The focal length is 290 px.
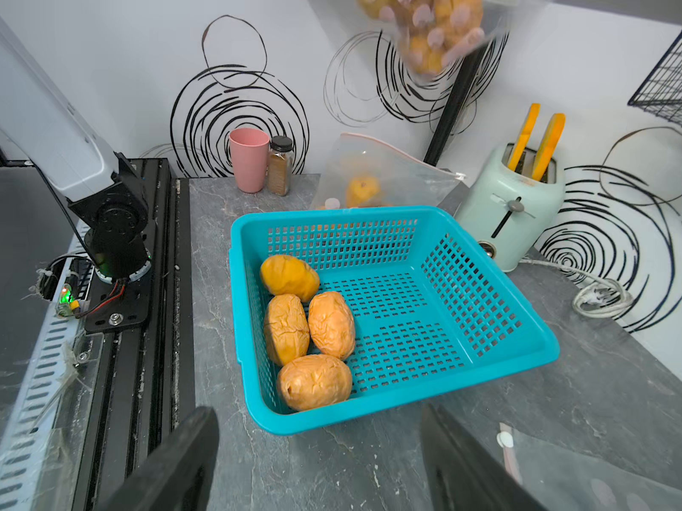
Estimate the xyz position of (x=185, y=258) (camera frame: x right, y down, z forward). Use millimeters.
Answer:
(-256, 4, 446)

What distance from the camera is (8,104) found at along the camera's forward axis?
0.745 ft

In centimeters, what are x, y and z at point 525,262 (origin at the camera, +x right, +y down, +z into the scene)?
(36.8, 1.2, 60.9)

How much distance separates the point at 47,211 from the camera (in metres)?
0.441

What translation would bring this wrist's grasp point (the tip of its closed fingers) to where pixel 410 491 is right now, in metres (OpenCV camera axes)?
(0.078, 0.179, 0.210)

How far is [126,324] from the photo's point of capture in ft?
1.122

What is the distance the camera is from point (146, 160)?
59.5cm

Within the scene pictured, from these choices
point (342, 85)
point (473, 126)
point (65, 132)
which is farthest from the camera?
point (473, 126)

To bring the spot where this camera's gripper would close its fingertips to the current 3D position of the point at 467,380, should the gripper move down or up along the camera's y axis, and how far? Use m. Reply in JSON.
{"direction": "down", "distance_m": 0.061}

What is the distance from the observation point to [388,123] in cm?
77.5

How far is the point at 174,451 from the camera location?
69mm

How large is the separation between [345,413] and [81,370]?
307 mm

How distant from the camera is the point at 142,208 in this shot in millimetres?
334

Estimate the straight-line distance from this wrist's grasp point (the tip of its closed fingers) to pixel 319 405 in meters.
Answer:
0.211

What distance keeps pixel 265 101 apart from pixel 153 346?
516 millimetres

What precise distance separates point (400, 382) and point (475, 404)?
0.101m

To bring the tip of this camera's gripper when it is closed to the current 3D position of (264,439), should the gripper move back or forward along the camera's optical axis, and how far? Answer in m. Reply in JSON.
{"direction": "forward", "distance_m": 0.209}

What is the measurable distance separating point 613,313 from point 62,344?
76.3 cm

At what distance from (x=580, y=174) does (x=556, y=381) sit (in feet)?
1.266

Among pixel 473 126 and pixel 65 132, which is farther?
pixel 473 126

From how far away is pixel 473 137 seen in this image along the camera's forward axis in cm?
80.2

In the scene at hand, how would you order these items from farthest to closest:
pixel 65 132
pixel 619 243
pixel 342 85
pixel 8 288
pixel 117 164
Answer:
pixel 342 85 → pixel 619 243 → pixel 8 288 → pixel 117 164 → pixel 65 132

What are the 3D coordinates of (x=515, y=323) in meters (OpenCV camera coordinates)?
(0.218, 0.080, 0.381)

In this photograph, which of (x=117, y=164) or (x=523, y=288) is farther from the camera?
(x=523, y=288)

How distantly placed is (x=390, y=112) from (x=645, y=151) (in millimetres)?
484

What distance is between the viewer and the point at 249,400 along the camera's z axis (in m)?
0.229

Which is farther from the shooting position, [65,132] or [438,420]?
[65,132]
